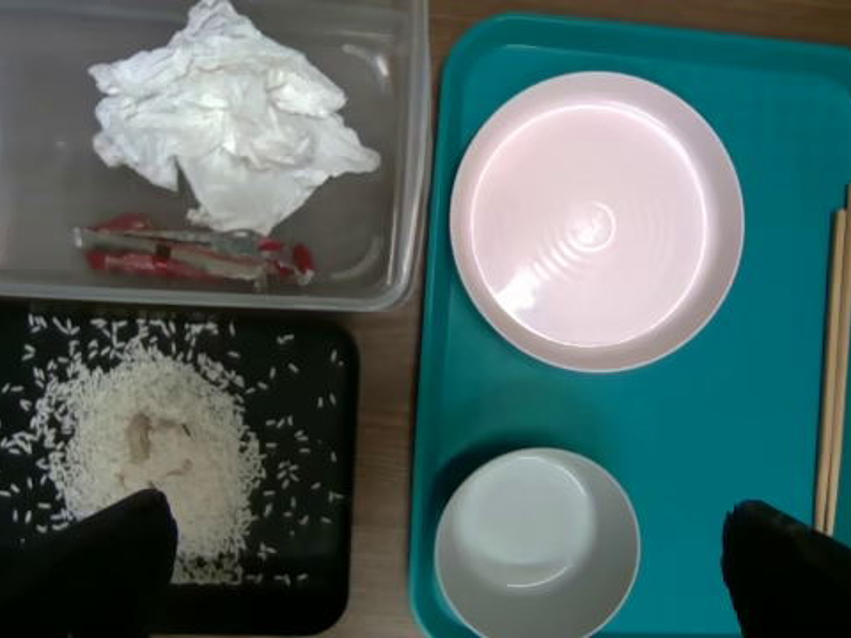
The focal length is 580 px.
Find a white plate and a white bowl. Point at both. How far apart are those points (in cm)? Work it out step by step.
White plate: at (598, 224), depth ≈ 37.7 cm
White bowl: at (539, 529), depth ≈ 37.6 cm
Difference across the image ≈ 20.3 cm
Depth difference = 37.7 - 37.6 = 0.1 cm
Straight-line distance = sqrt(difference across the image^2 + depth difference^2) = sqrt(20.3^2 + 0.1^2) = 20.3 cm
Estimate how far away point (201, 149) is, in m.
0.326
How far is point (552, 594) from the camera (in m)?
0.368
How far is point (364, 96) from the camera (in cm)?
36.2
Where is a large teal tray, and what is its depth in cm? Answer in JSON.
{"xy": [695, 424], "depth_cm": 38.8}
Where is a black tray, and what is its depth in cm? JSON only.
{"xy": [270, 605], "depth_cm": 36.6}
